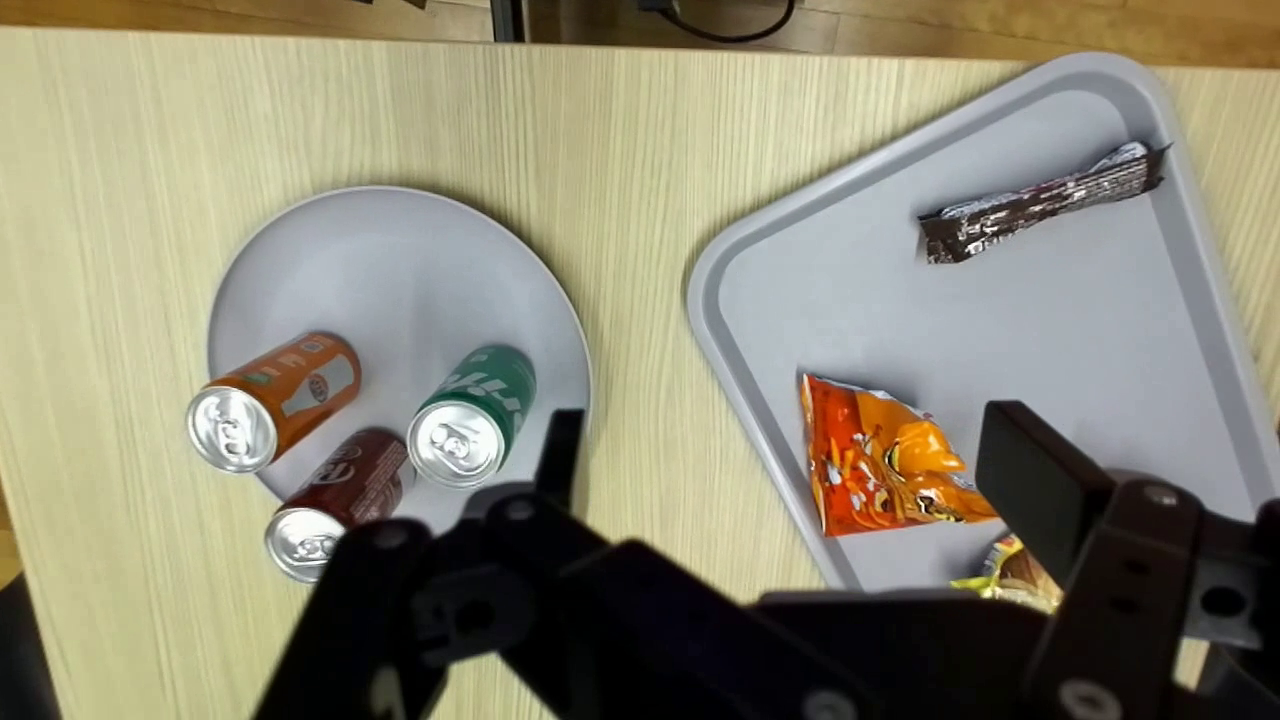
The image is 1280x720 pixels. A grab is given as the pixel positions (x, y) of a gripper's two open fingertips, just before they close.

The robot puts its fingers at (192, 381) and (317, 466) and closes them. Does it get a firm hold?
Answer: Yes

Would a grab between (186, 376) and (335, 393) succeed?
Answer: Yes

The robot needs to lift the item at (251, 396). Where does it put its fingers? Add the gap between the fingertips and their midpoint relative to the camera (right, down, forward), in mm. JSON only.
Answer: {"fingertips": [[219, 357], [304, 460]], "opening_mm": 77, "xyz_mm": [-229, 35, 436]}

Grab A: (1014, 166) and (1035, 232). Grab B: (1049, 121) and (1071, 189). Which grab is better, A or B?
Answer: A

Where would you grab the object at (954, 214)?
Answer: [[1020, 167], [1038, 230]]

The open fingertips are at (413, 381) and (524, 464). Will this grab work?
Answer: Yes

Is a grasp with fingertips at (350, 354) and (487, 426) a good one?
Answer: No

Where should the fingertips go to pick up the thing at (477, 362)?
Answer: [[415, 385], [525, 459]]

